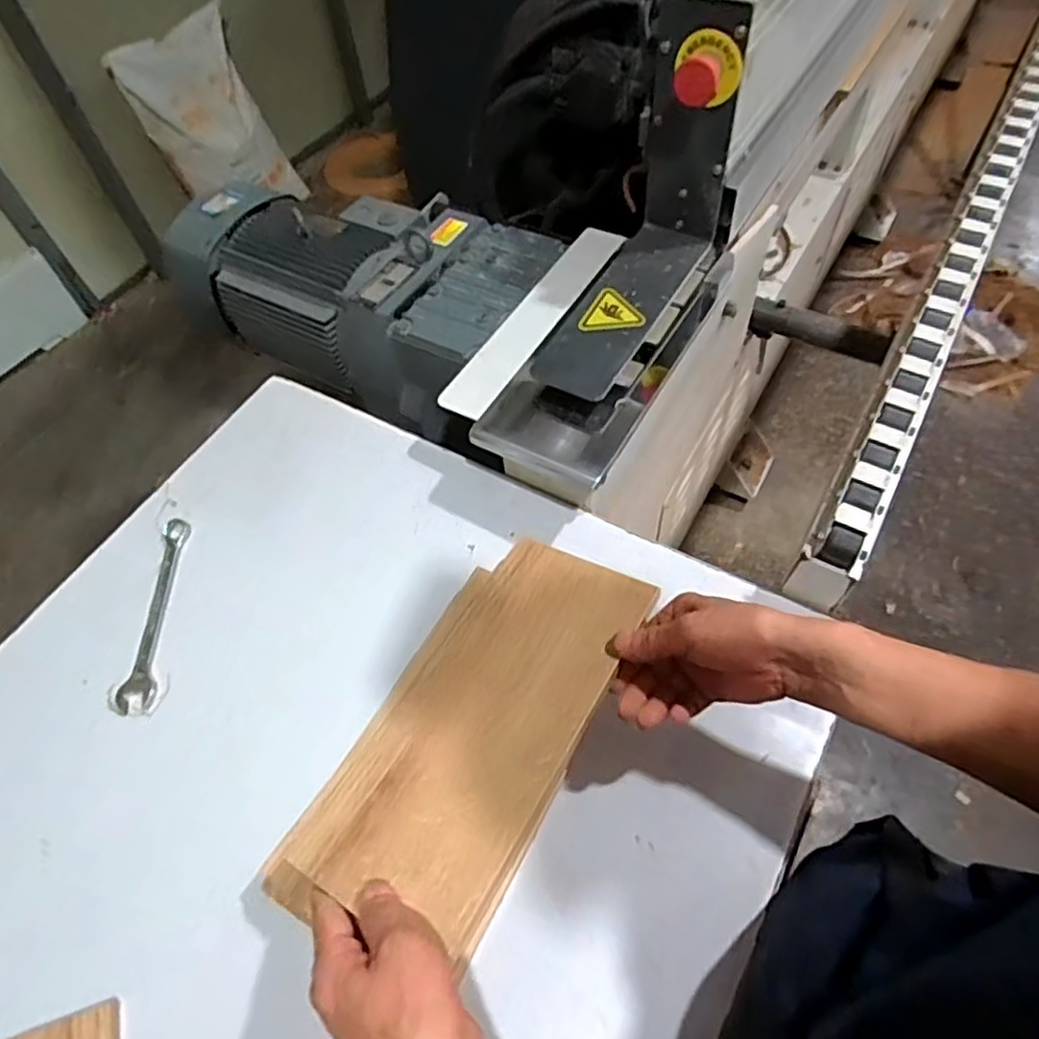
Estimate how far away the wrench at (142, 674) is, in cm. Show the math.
Opposite edges: (189, 524), (128, 717)
Physical size across the view ≈ 19.4 cm
Size in pixels = √((189 - 128)² + (717 - 524)²) = 202 px
Focal length ≈ 670 px
Distance from the camera = focal length × physical size / size in pixels = 670 × 19.4 / 202 = 64.3 cm
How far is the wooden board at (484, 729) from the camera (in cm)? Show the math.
Opposite edges: (541, 544), (351, 908)
Physical size across the view ≈ 30.0 cm
Size in pixels = √((541 - 351)² + (908 - 544)²) = 411 px
Distance from the camera = focal length × physical size / size in pixels = 670 × 30.0 / 411 = 48.9 cm
